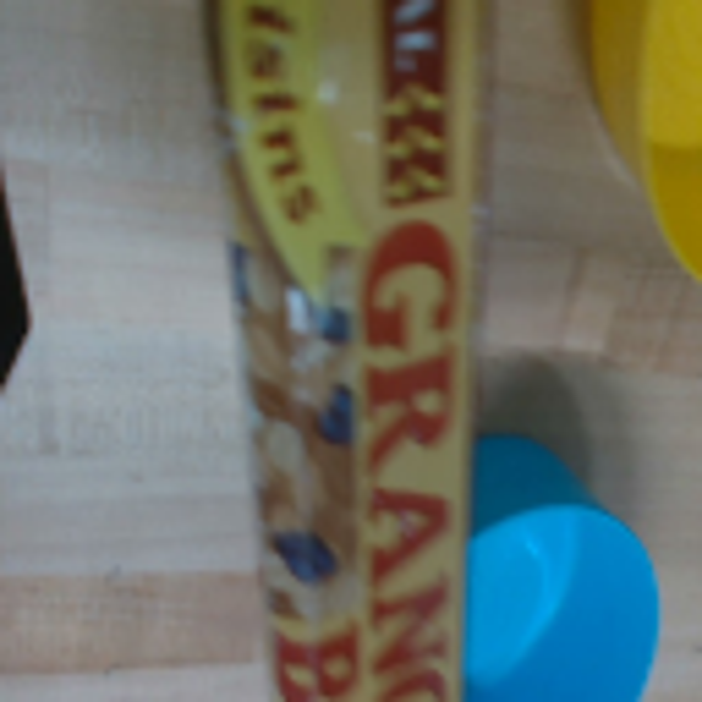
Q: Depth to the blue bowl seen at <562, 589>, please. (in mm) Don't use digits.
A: Three hundred two millimetres
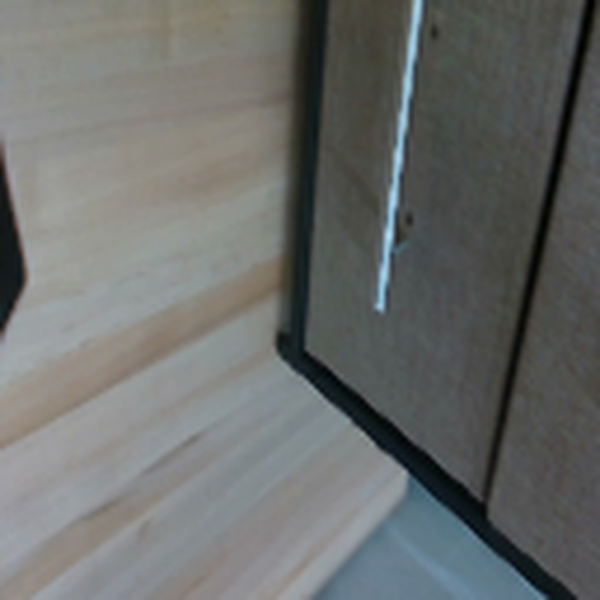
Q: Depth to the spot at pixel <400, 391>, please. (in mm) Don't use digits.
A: Four hundred ninety-two millimetres
